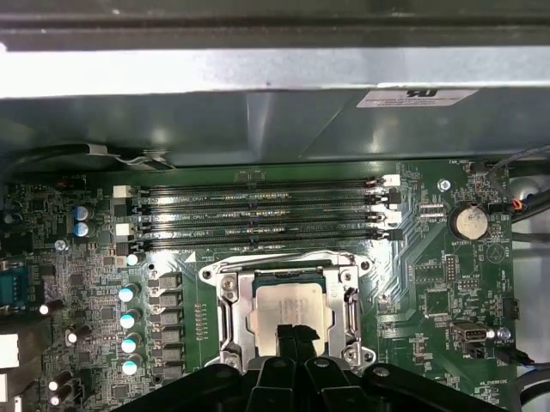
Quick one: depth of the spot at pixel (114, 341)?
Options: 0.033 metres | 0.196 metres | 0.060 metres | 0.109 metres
0.196 metres
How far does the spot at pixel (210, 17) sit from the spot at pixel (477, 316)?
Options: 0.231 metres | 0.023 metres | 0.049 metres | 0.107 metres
0.231 metres
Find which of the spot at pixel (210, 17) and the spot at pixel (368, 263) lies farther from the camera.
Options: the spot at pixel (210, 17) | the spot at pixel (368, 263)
the spot at pixel (368, 263)
